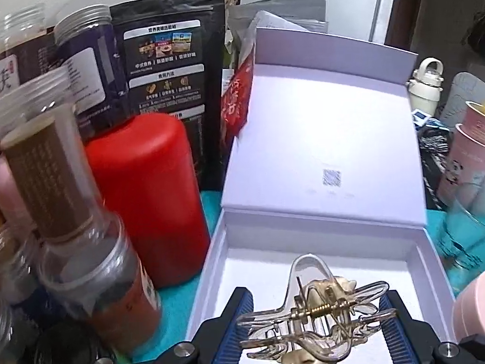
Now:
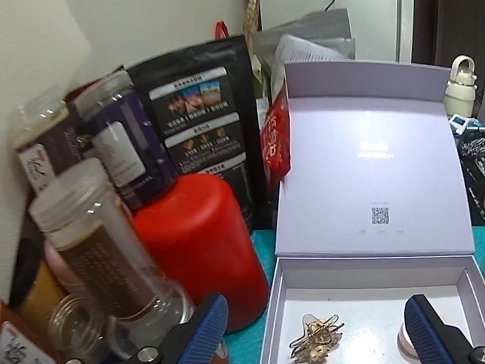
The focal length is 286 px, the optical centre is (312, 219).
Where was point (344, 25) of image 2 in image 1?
[320, 9]
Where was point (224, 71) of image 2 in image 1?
[198, 24]
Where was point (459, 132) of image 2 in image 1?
[419, 124]
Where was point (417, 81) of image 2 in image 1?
[383, 62]
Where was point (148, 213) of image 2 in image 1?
[100, 142]
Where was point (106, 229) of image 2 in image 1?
[56, 128]
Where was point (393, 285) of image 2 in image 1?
[340, 253]
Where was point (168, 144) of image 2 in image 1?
[132, 84]
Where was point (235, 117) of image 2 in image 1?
[201, 68]
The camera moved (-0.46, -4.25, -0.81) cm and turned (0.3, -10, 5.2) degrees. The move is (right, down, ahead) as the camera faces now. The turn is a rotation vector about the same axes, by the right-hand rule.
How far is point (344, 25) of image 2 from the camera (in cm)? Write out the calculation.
In image 1: (320, 9)
Lens distortion: too large to triangulate
Depth by eye ≈ 43.7 cm
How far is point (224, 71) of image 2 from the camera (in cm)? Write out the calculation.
In image 1: (198, 24)
Lens distortion: too large to triangulate
Depth by eye ≈ 26.8 cm
